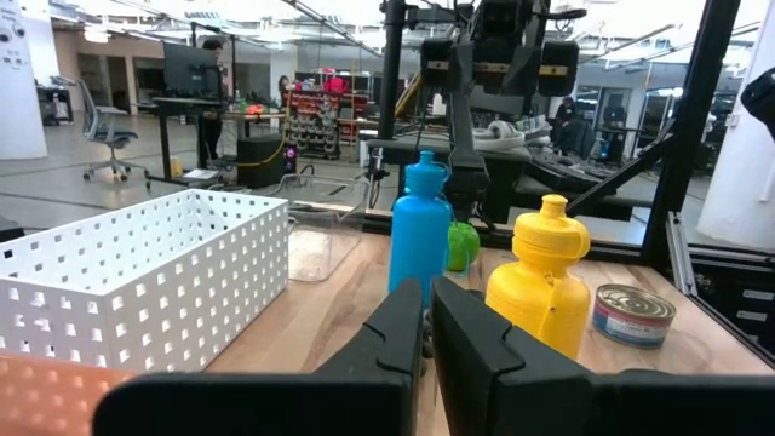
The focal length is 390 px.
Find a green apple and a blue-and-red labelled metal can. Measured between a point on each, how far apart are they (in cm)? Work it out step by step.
Green apple: pixel (464, 236), depth ≈ 61.5 cm
Blue-and-red labelled metal can: pixel (633, 315), depth ≈ 44.6 cm
Gap in the image plane ≈ 18.4 cm
Depth gap = 61.5 − 44.6 = 16.9 cm
Straight-line distance = √(gap in the image plane² + depth gap²) = √(18.4² + 16.9²) = 25.0 cm
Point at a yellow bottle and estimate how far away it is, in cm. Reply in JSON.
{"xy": [539, 297], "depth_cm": 26.2}
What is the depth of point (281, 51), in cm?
493.3
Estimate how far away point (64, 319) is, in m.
0.253
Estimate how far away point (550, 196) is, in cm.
27.4
